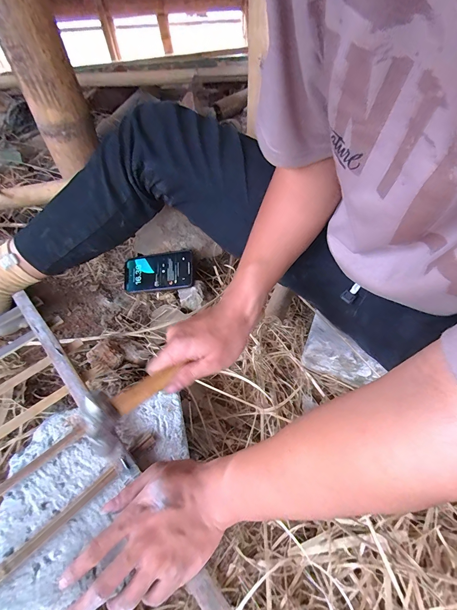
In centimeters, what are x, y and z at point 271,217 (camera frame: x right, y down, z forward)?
(5.3, -10.8, 35.0)

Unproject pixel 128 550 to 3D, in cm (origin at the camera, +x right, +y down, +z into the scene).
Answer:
(-9.4, 22.9, 26.6)

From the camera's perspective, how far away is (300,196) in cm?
34.1

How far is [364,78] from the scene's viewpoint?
0.180m

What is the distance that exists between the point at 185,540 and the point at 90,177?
51.3cm

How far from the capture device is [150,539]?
271 millimetres

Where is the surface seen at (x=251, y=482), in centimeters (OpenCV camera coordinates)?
(1.9, 15.1, 24.3)

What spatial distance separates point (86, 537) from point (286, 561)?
22.5 centimetres

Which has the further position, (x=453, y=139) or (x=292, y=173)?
(x=292, y=173)

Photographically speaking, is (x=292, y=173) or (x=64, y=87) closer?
(x=292, y=173)

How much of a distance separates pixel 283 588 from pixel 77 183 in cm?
63.5

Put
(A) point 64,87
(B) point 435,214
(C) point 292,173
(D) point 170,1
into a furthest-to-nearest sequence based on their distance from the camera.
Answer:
(D) point 170,1, (A) point 64,87, (C) point 292,173, (B) point 435,214

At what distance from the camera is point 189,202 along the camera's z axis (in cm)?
42.3

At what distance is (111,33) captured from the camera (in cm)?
207.9

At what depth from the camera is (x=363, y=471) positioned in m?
0.163

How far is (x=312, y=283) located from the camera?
403 mm

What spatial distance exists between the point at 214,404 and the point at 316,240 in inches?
11.73

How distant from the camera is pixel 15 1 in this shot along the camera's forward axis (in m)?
0.429

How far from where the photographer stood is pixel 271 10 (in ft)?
0.734

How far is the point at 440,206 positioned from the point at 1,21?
0.665 meters

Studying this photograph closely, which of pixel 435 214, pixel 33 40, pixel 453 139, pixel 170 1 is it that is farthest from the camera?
pixel 170 1

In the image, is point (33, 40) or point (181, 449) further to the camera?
point (33, 40)

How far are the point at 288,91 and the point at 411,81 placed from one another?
12.8 cm
